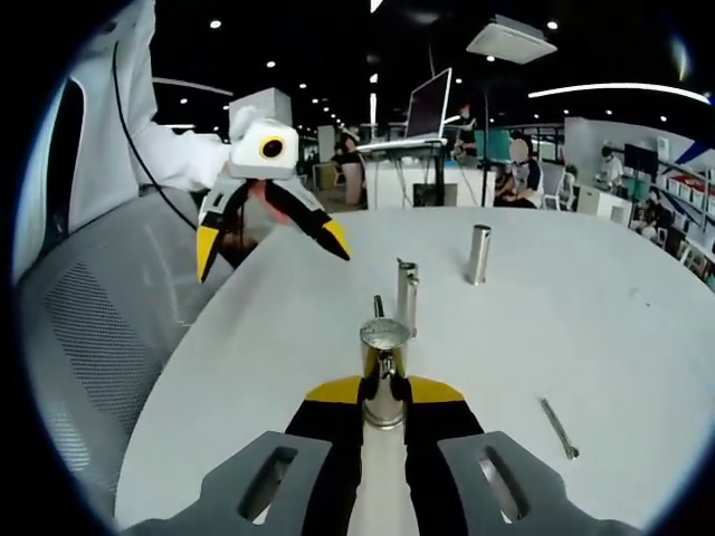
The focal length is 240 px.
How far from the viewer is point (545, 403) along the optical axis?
0.109 m

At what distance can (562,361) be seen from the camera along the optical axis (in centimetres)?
13.7

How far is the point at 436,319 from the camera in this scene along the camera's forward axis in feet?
0.668

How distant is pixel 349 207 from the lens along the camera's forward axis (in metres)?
3.494

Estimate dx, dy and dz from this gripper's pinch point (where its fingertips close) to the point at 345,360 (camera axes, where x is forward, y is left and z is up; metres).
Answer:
(0.043, 0.024, -0.004)

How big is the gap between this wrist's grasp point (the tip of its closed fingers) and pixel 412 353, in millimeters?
52

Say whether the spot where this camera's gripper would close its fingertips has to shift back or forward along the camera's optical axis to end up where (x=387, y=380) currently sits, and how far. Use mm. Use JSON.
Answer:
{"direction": "back", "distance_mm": 32}

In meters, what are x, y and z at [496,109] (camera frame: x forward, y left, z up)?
(1.476, -1.067, 1.404)

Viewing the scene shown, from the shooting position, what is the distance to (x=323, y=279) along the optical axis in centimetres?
28.0

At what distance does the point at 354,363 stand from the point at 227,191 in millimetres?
205

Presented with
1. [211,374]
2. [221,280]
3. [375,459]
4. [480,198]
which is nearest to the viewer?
[375,459]

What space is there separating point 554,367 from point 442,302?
126mm

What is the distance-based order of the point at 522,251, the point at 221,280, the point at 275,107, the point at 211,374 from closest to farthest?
the point at 211,374 < the point at 221,280 < the point at 522,251 < the point at 275,107

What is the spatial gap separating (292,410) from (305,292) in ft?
0.481

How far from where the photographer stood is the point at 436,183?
2.754ft

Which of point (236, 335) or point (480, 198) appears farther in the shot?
point (480, 198)

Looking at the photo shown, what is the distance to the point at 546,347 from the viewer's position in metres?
0.153

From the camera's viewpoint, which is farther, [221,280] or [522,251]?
[522,251]

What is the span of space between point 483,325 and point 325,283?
0.176 m

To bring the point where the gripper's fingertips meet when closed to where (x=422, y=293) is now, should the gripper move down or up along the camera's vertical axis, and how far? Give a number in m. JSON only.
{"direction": "up", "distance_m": 0.041}

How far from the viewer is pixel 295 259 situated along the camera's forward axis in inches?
13.25

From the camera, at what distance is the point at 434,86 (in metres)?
0.575

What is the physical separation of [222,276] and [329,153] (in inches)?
208.69

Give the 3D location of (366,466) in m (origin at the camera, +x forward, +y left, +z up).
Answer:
(0.096, 0.003, -0.104)

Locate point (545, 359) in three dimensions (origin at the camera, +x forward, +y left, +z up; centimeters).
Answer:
(14.3, -13.9, -6.9)

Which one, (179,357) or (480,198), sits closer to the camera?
(179,357)

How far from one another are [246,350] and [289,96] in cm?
577.6
